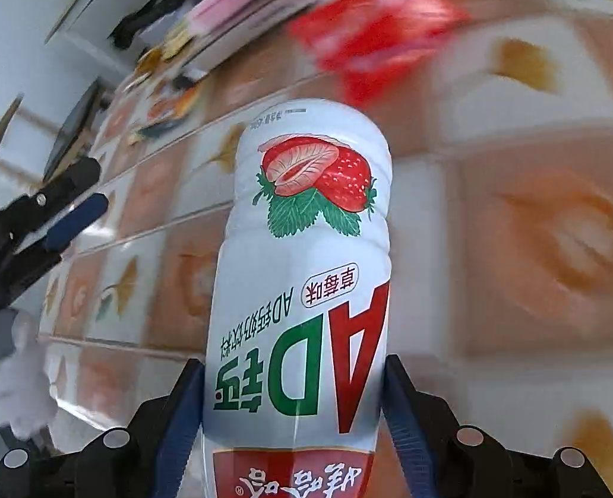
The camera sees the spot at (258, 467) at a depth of 3.4 inches.
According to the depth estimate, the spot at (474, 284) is 5.2 inches from the camera.
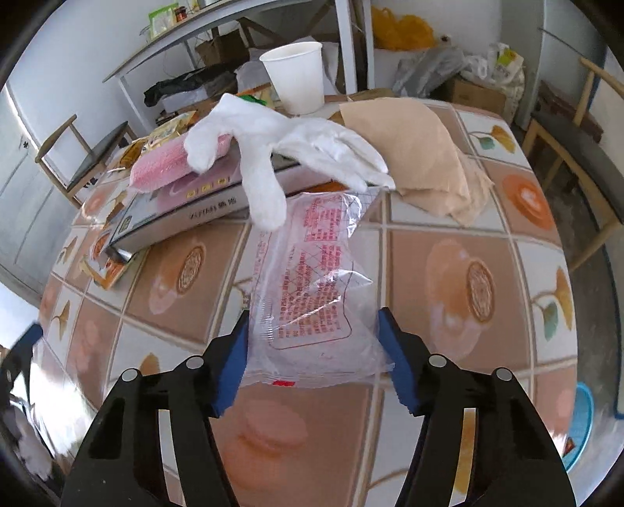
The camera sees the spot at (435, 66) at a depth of 27.6 inches.
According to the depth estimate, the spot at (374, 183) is 6.0 inches from the camera.
